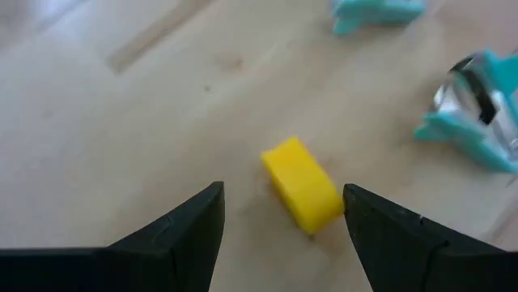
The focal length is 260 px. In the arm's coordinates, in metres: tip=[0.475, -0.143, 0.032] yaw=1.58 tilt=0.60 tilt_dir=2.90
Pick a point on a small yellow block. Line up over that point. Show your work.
Small yellow block: at (302, 184)
Where the gripper would land: (267, 198)
Gap right in the image: about 0.012 m
Gap up in the image: about 0.006 m
Image right, in the arm's axes = (cos(yaw), sin(yaw)) = (cos(1.58), sin(1.58)) = (-0.009, 1.000)
Image up, in the arm's axes = (-sin(yaw), cos(yaw)) = (-1.000, -0.009)
Move = gap right * image right + gap up * image up = 0.012 * (-0.009, 1.000) + 0.006 * (-1.000, -0.009) = (-0.006, 0.012) m
Target = tip + move = (0.475, -0.143) + (-0.006, 0.012) = (0.469, -0.131) m
Length of the move = sqrt((-0.006)^2 + 0.012^2) = 0.013 m
Lined up already (within 0.02 m)? 0.013 < 0.02, so yes
